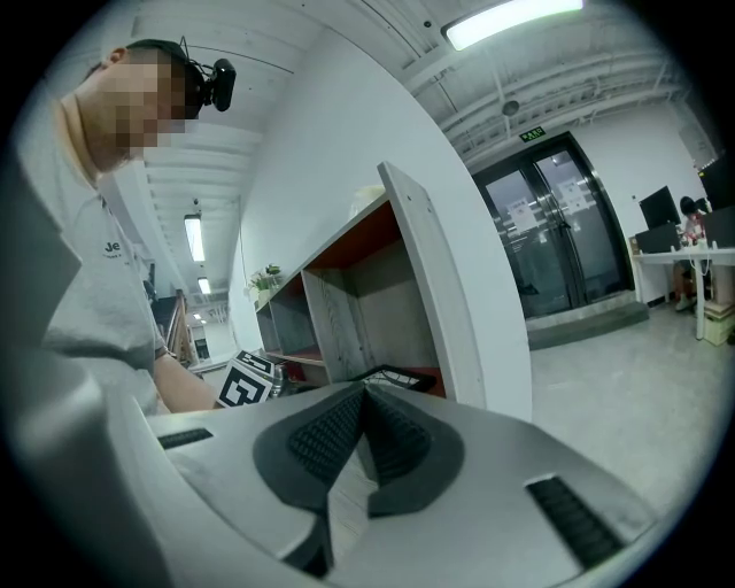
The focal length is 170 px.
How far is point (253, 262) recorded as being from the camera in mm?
1218

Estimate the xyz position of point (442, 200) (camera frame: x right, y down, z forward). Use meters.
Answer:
(0.128, -0.162, 0.265)

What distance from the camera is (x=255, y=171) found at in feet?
3.598

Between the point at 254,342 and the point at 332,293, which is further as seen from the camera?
the point at 254,342

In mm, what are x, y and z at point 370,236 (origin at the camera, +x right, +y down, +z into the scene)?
(3, -97, 282)

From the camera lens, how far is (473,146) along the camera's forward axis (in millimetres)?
1578

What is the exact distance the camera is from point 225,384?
164mm

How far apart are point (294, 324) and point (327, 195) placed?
17.75 inches

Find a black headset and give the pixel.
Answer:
[215, 80]

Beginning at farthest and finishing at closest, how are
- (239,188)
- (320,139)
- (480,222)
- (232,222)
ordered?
1. (232,222)
2. (239,188)
3. (320,139)
4. (480,222)

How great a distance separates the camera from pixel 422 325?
318mm

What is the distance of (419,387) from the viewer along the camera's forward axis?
0.755ft

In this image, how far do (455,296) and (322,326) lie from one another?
257 millimetres

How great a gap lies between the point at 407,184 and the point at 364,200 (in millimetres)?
63

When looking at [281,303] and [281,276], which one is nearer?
[281,303]

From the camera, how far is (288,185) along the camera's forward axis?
0.659 m

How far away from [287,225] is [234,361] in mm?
666

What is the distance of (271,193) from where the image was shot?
826mm
